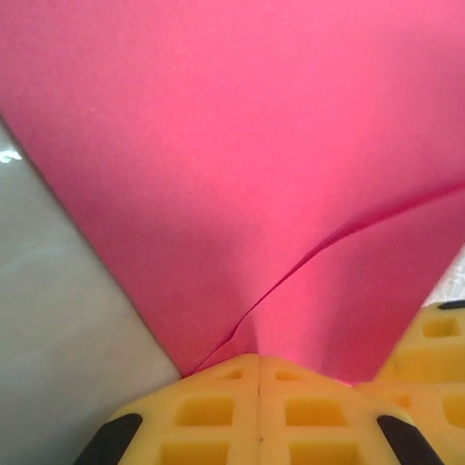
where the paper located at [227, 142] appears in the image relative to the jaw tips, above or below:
above
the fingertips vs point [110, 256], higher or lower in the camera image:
lower
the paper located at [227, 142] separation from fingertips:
6 cm
